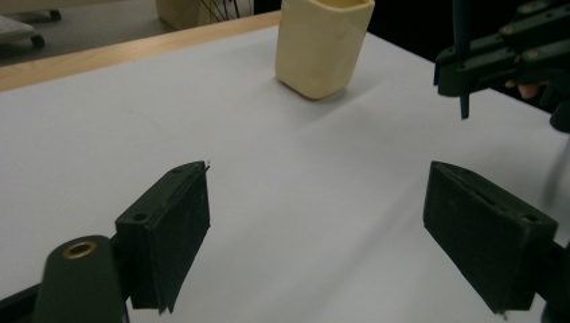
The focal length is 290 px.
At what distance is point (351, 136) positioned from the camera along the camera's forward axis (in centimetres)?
32.0

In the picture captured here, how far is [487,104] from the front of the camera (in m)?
0.411

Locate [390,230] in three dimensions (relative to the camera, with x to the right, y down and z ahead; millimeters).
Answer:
(87, 57, 240)

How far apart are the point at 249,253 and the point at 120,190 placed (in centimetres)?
11.7

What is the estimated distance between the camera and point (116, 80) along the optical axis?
33.7 cm

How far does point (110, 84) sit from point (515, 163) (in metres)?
0.466

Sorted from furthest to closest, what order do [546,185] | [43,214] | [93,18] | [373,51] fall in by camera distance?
[93,18] > [373,51] > [546,185] > [43,214]

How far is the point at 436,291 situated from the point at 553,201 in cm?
18.5

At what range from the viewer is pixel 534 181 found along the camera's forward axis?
0.306m

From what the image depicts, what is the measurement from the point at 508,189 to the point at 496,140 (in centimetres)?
8.4

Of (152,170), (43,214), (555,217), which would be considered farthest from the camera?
(555,217)

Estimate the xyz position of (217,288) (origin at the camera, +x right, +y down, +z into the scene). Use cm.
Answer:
(-4.5, 8.3, 19.0)

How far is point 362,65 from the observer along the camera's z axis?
0.446 meters

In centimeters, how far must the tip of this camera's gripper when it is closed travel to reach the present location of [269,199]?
13.6

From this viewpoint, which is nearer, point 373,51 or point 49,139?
point 49,139

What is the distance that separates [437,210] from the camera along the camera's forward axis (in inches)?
3.51

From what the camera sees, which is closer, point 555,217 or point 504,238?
point 504,238

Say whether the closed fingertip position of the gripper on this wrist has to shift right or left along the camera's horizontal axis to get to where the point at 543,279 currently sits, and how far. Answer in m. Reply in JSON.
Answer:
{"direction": "right", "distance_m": 0.046}

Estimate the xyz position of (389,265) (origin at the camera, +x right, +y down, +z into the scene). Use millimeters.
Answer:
(78, 78, 217)

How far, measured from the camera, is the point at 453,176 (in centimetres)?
8.4

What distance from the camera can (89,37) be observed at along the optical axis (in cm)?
162.0

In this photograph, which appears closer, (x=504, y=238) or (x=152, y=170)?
(x=504, y=238)

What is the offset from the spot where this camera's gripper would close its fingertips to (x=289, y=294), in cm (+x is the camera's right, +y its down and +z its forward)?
(-0.7, 8.1, 8.0)

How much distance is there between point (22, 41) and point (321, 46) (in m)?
1.898

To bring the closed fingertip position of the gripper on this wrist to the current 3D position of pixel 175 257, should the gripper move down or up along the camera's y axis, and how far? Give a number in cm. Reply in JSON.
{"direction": "down", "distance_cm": 1.7}

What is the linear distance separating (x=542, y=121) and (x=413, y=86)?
17.7 centimetres

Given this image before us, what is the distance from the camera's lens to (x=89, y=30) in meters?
1.676
